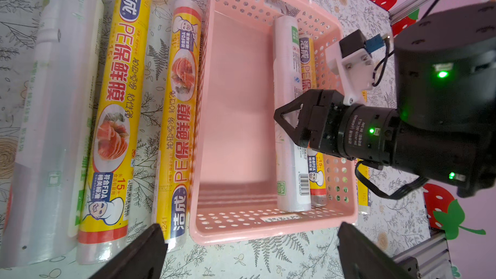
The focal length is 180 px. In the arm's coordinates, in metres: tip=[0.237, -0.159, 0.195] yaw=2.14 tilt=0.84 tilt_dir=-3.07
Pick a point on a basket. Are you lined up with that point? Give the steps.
Basket: at (202, 98)
Spot straight below the gripper: (193, 195)
Error right in the image ~ -0.012 m (measured parallel to the ground, though from here the point appears right of the landing spot)
Error up in the image ~ 0.102 m
Image right, in the arm's axes = (cos(yaw), sin(yaw)) = (cos(2.14), sin(2.14)) = (-0.539, 0.842)
Image up, in the arm's axes = (-sin(yaw), cos(yaw)) = (-0.842, -0.539)
Move = error right * image right + error up * image up = -0.012 * (-0.539, 0.842) + 0.102 * (-0.842, -0.539) = (-0.079, -0.065) m
New position = tip + move = (0.237, -0.159) + (-0.079, -0.065) = (0.158, -0.224) m
Distance to move = sqrt((-0.079)**2 + (-0.065)**2) = 0.102 m
Lined up (within 0.02 m)? 0.102 >= 0.02, so no
